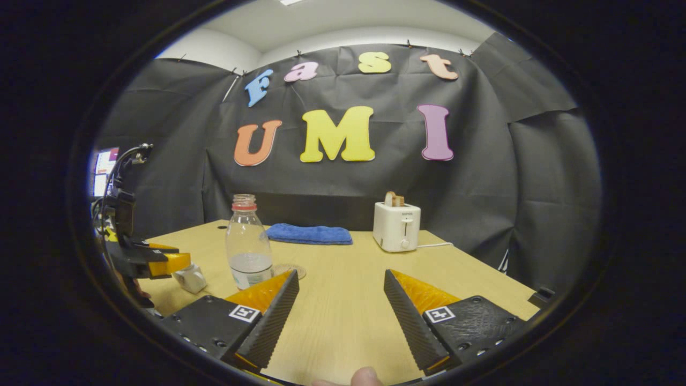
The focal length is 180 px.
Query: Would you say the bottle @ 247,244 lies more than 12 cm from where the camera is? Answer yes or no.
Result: Yes
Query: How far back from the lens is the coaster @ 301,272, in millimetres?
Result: 388 mm
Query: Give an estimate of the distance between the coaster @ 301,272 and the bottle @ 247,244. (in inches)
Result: 10.0 in
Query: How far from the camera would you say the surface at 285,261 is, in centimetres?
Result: 44.4 cm
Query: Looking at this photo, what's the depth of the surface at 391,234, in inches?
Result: 20.0 in
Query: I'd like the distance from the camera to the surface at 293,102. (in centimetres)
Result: 85.1 cm
